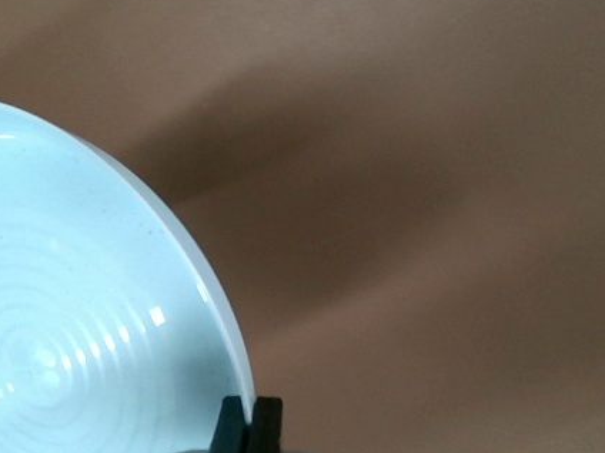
### What is the depth value of the spot at column 425, row 218?
45.8cm

### At what distance from the camera does the spot at column 144, row 433 appear?
18.3cm

### closer one? the spot at column 334, row 339 / the spot at column 394, row 51
the spot at column 394, row 51

### Which one is less deep in the scene, the spot at column 555, row 346 or the spot at column 394, row 16?
the spot at column 394, row 16

### distance from camera to the spot at column 440, row 40?
41.4cm

### Say how far the spot at column 334, row 339 is from the spot at column 440, row 40.
26.8cm

